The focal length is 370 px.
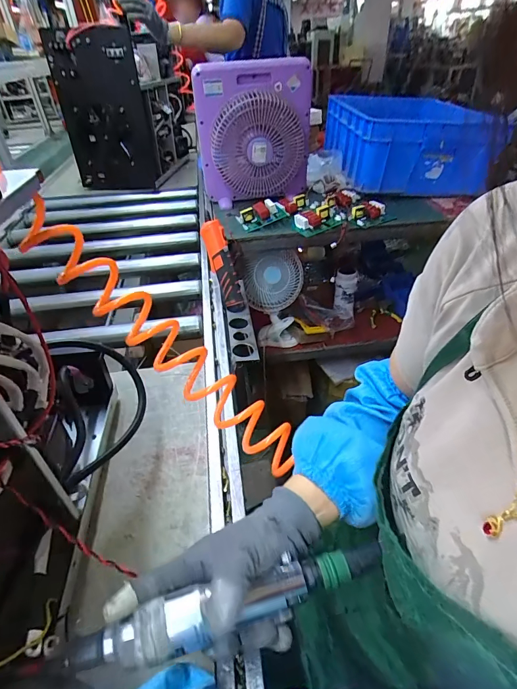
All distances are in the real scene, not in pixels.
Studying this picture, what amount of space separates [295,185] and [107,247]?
1.896ft

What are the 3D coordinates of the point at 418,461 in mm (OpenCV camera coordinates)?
(112, 82, 261)

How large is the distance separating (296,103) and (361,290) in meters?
0.655

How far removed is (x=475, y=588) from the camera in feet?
0.695

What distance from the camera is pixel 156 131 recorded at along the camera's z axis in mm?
1344

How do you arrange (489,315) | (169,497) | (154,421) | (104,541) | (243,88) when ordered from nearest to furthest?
1. (489,315)
2. (104,541)
3. (169,497)
4. (154,421)
5. (243,88)

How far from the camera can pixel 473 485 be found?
22.7 centimetres

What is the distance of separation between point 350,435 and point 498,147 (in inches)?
43.69

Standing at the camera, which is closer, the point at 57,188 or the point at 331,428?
the point at 331,428

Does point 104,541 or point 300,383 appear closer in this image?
point 104,541

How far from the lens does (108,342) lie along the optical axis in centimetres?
74.3

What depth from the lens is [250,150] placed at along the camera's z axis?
3.346 ft

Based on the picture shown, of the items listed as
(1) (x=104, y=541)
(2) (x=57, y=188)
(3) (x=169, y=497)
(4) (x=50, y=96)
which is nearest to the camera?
(1) (x=104, y=541)

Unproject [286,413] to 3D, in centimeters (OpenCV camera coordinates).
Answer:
(9.7, 23.8, 129.5)

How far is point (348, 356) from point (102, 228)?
90.1 centimetres

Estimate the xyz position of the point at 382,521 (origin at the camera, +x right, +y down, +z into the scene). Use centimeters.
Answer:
(8.7, 12.4, 26.1)

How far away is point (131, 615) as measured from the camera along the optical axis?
10.83 inches

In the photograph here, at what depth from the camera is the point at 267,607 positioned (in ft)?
0.925

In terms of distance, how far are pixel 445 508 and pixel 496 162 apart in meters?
1.178

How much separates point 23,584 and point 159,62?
5.052 ft

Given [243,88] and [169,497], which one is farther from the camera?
[243,88]

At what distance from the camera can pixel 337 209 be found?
103.7 centimetres

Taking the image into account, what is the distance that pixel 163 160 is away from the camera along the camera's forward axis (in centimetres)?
143.7
